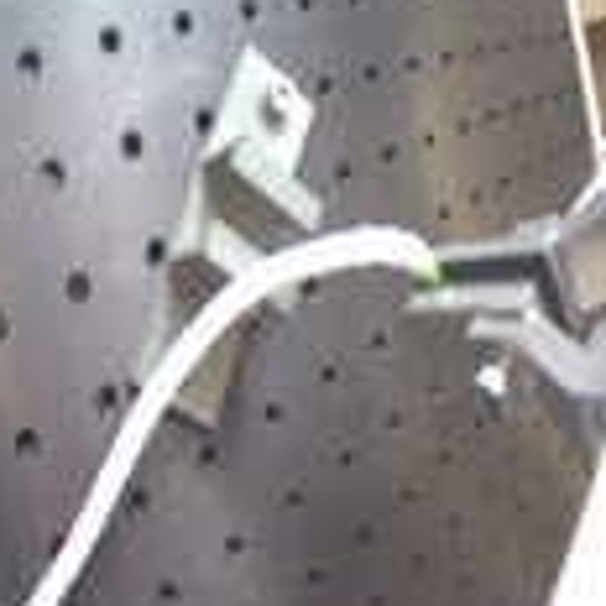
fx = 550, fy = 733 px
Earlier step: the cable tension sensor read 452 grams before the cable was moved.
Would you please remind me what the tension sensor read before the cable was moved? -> 452 grams.
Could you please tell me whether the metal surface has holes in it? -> Yes, it does.
What distance is the spot at pixel (598,169) from the camera at? -> The distance from the camera to the spot at pixel (598,169) is 34 cm.
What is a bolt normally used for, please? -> Fastening parts together.
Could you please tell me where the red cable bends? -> The cable is actually white rather than red, and it bends near the dark jaws on the right.
